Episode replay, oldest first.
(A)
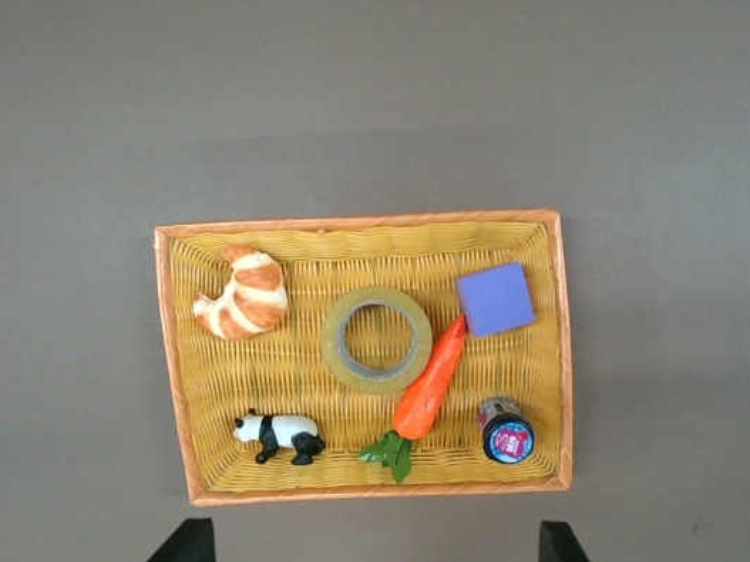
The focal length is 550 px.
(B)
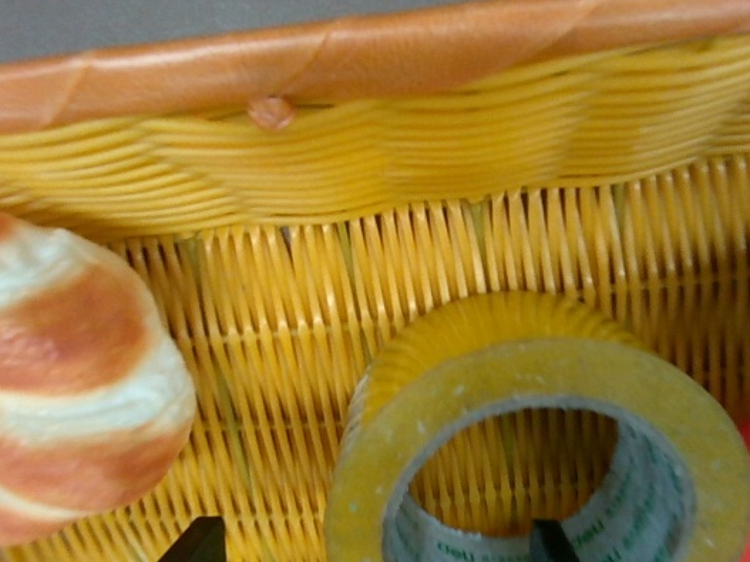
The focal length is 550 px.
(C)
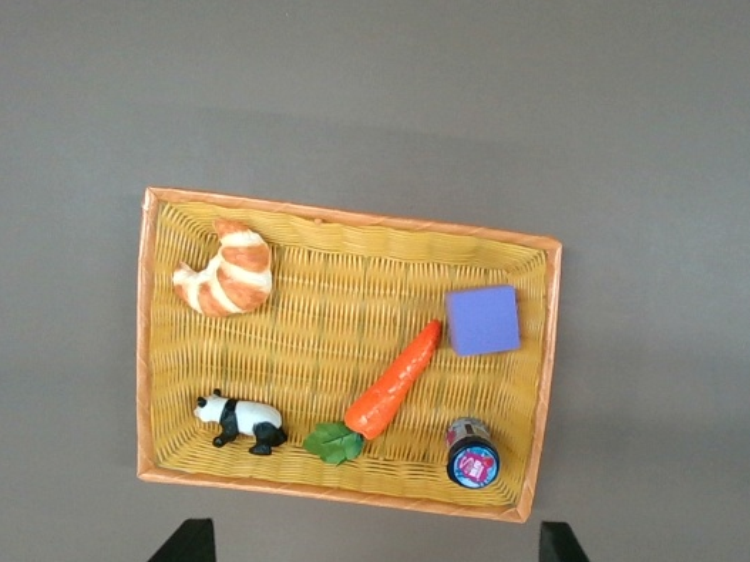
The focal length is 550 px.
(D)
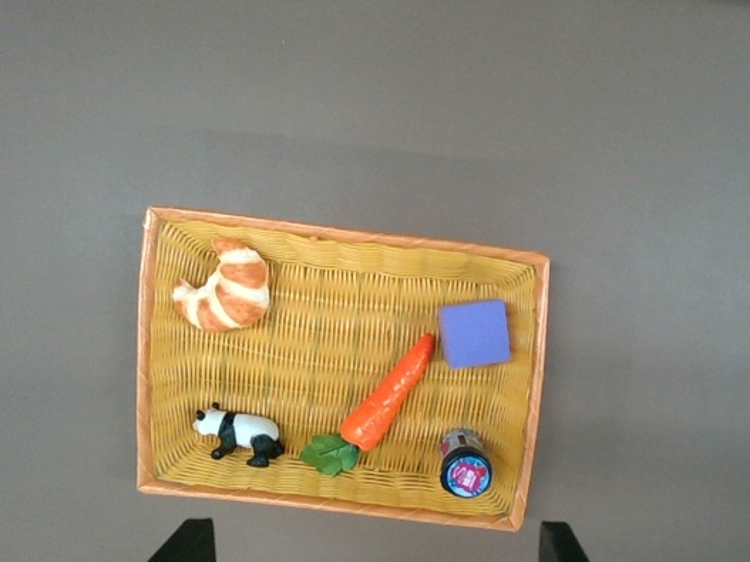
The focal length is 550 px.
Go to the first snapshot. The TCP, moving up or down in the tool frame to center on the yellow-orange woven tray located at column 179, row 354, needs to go 1.9 centimetres up.
